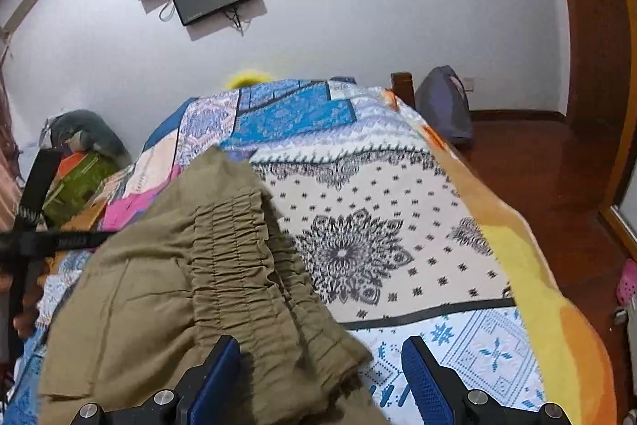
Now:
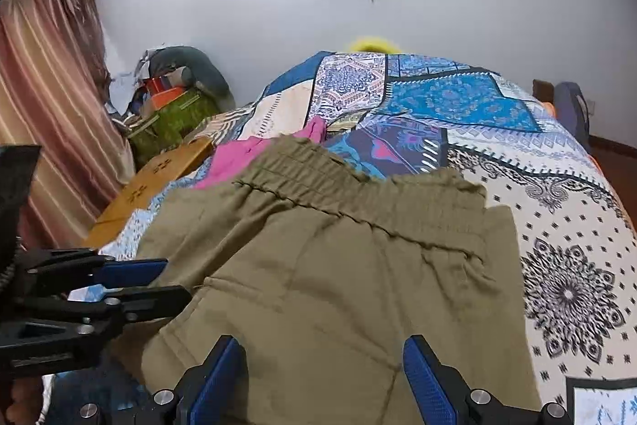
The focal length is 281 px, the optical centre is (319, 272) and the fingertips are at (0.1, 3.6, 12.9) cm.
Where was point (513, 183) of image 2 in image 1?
[302, 176]
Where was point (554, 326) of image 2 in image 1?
[320, 283]
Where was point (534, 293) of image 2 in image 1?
[303, 261]
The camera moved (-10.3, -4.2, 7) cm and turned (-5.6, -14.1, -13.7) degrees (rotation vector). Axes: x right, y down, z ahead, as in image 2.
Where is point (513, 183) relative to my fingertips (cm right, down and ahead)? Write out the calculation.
In image 1: (302, 176)
Lens distortion: too large to triangulate
Depth by eye ≈ 21.4 cm
Right of the camera ≈ 18.7 cm
Down from the camera ≈ -8.6 cm
From the fingertips = (right, down, depth) - fingertips = (18.7, -8.6, 21.4) - (0.1, 3.6, 12.9) = (18.6, -12.2, 8.5) cm
Is that point where the fingertips would close? no
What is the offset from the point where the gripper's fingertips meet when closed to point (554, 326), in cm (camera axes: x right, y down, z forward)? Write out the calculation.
In image 1: (320, 283)
Lens distortion: too large to triangulate
Depth by eye ≈ 13.4 cm
Right of the camera ≈ 15.5 cm
Down from the camera ≈ 3.6 cm
From the fingertips = (right, down, depth) - fingertips = (15.5, 3.6, 13.4) - (0.1, 3.6, 12.9) = (15.4, 0.0, 0.5) cm
Is that point where the fingertips would close? no
